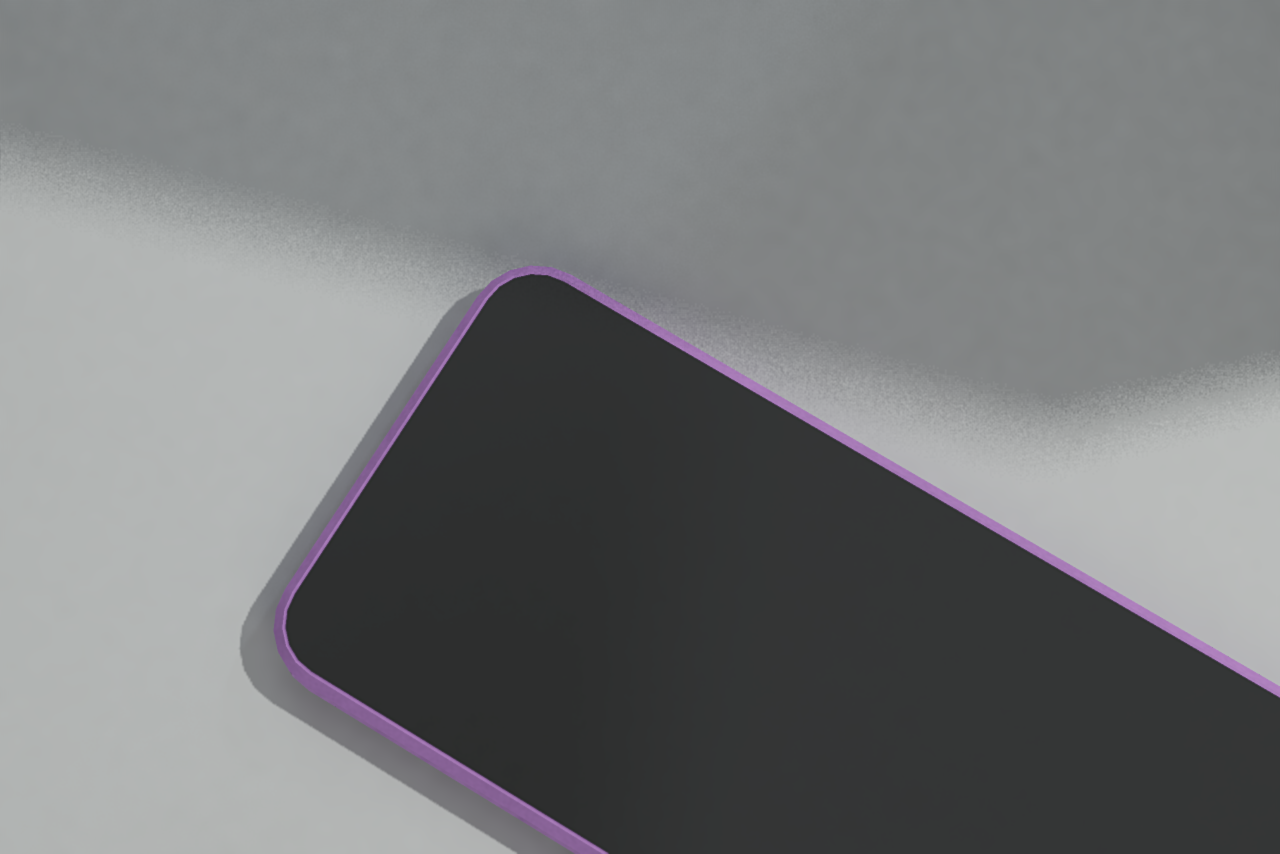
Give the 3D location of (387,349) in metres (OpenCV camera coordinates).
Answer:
(-0.040, -0.012, 0.418)

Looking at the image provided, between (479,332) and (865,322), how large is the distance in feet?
0.203

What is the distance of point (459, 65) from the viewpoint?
1.414 feet

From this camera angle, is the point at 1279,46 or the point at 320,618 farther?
the point at 1279,46

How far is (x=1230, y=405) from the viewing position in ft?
1.369

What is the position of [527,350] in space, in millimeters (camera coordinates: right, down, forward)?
(-18, -12, 409)

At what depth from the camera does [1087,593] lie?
40.0cm

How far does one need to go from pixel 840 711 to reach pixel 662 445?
0.049 meters

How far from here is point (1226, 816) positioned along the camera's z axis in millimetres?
392

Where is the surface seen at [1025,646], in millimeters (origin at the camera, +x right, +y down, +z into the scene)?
(58, 33, 398)

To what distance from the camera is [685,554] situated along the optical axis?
15.79 inches

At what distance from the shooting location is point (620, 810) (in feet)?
1.280

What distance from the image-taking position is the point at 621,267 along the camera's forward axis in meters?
0.422

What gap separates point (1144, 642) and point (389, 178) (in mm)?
140

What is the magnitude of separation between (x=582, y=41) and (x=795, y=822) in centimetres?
13.3

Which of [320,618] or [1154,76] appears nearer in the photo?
[320,618]

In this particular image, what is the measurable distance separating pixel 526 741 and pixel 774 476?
2.19 inches

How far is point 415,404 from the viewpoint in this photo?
407 millimetres

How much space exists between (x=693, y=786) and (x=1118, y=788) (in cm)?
6.3

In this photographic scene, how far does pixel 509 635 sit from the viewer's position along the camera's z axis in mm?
397
